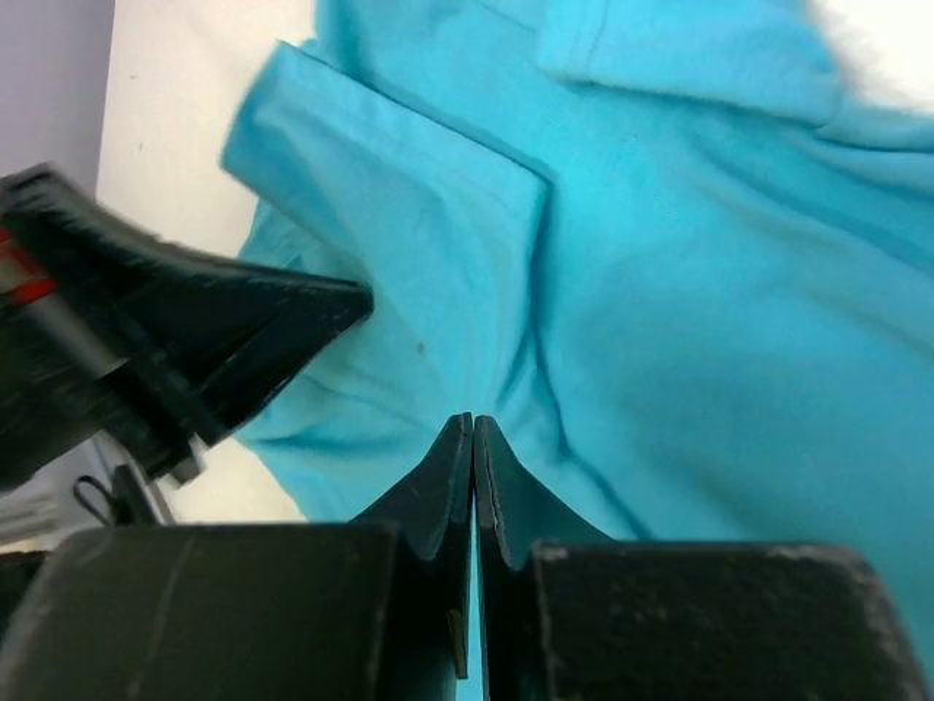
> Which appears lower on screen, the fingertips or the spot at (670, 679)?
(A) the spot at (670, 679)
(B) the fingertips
A
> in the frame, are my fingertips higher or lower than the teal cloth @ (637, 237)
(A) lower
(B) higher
A
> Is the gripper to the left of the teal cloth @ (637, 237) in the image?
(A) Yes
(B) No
A
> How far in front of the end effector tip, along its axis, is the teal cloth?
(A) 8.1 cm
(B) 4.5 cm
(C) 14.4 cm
B
